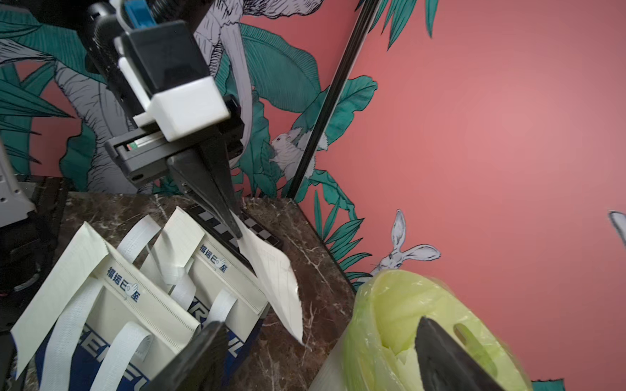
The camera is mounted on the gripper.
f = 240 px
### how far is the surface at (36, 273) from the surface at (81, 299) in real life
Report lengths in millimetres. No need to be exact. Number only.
327

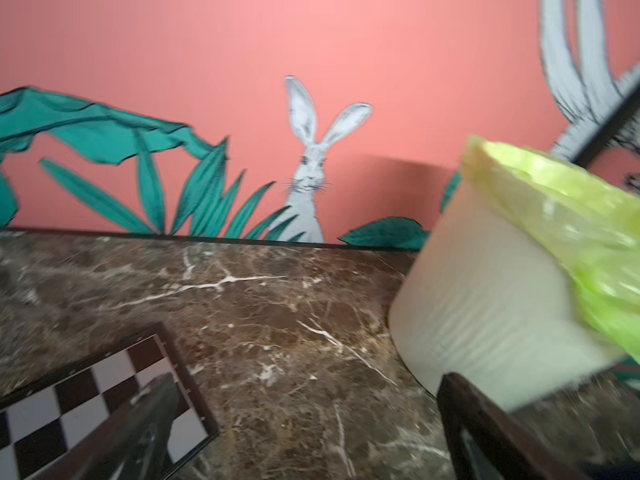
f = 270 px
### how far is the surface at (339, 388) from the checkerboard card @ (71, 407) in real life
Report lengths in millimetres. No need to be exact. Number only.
297

